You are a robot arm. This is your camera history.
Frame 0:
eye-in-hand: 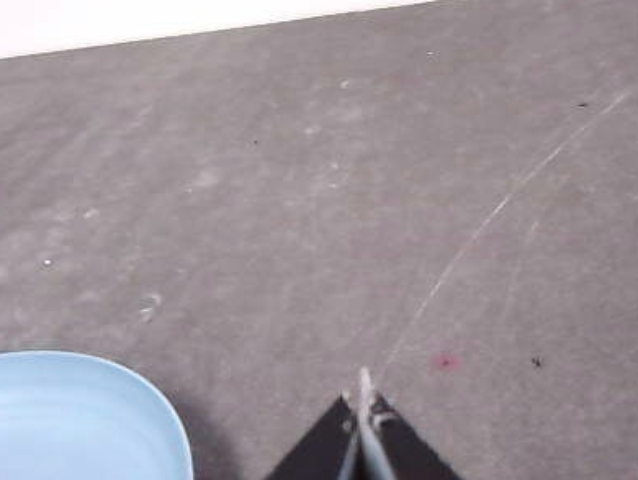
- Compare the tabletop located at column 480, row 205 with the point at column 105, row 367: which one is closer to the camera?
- the point at column 105, row 367
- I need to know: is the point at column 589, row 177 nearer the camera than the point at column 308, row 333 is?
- no
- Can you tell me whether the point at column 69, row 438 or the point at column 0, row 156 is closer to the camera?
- the point at column 69, row 438
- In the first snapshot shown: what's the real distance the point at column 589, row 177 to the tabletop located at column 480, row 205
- 2.5 inches
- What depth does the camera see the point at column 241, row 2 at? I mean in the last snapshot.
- 30.4 inches
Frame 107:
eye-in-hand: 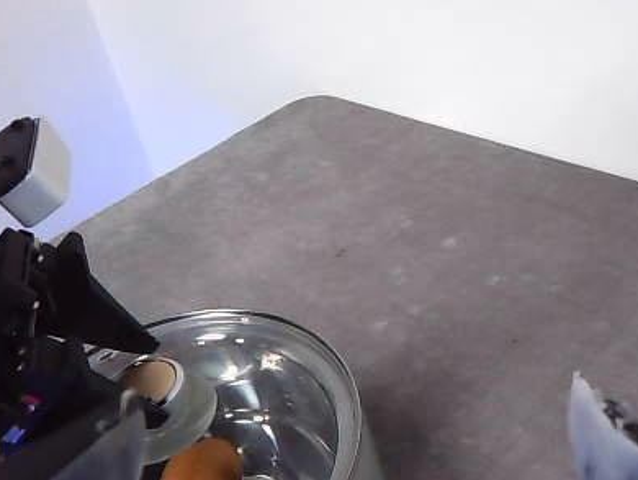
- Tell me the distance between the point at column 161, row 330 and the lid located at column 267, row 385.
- 3.4 inches
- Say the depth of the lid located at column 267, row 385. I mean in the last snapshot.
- 21.4 inches
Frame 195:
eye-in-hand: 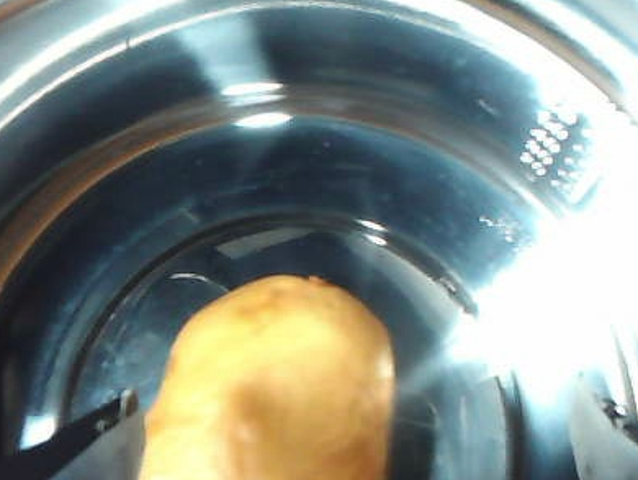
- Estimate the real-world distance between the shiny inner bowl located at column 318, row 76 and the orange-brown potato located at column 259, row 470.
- 4.0 inches
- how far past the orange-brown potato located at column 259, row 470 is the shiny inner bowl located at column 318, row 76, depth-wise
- 2.0 inches
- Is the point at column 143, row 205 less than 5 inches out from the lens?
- no
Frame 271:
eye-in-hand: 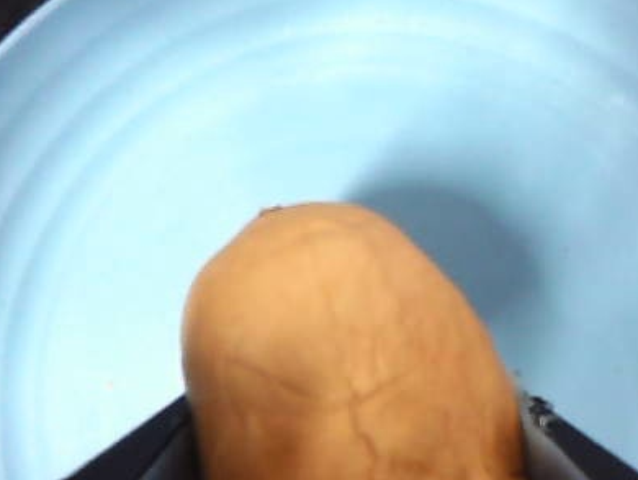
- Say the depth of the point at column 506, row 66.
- 5.9 inches
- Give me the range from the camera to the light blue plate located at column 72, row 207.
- 6.4 inches
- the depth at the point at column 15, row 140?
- 6.1 inches
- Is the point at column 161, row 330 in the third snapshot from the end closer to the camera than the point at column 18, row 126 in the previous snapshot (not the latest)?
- no
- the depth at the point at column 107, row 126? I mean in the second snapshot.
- 61.6 inches
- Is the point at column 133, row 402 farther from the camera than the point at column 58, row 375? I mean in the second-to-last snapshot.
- no
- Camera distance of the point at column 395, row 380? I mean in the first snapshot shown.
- 11.8 inches
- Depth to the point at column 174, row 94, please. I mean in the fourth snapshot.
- 6.3 inches
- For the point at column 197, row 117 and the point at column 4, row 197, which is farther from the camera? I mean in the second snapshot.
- the point at column 197, row 117
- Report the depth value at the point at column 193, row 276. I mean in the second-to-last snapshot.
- 9.1 inches
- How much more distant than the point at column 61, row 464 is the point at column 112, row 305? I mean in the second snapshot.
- 11.7 inches
